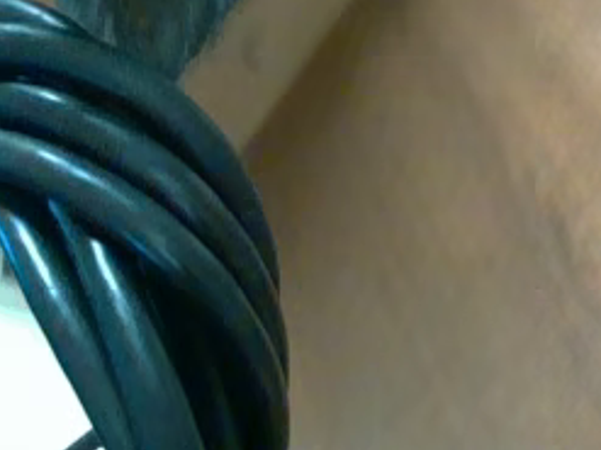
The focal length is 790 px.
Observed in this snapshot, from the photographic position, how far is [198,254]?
8.1 centimetres

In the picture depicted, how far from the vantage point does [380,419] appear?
2.046ft

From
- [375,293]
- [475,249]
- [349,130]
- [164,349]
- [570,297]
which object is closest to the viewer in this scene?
[164,349]

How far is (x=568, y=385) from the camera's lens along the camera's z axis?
19.72 inches

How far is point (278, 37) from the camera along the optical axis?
2.977ft

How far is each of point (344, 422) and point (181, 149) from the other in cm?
59.9

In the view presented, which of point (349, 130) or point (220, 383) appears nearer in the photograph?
point (220, 383)

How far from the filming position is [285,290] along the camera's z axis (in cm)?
80.1

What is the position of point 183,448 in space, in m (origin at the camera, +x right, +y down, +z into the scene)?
(-0.012, 0.023, 0.078)

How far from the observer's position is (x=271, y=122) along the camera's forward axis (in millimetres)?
954

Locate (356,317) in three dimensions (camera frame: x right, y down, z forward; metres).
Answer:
(0.047, 0.081, 0.693)

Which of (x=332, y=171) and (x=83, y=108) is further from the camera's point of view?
(x=332, y=171)

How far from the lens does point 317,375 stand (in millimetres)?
710

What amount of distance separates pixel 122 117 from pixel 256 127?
2.954 ft

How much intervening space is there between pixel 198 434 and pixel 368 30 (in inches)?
31.46

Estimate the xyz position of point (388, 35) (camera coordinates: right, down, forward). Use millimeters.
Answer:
(85, -188, 808)

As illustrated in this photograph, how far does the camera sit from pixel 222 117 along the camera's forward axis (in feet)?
3.168

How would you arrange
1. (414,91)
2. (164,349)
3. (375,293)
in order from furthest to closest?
1. (414,91)
2. (375,293)
3. (164,349)

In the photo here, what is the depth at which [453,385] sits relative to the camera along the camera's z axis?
57.5 centimetres

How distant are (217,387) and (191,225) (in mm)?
18

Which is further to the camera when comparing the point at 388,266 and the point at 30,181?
the point at 388,266

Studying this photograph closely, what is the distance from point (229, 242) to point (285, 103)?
2.849ft
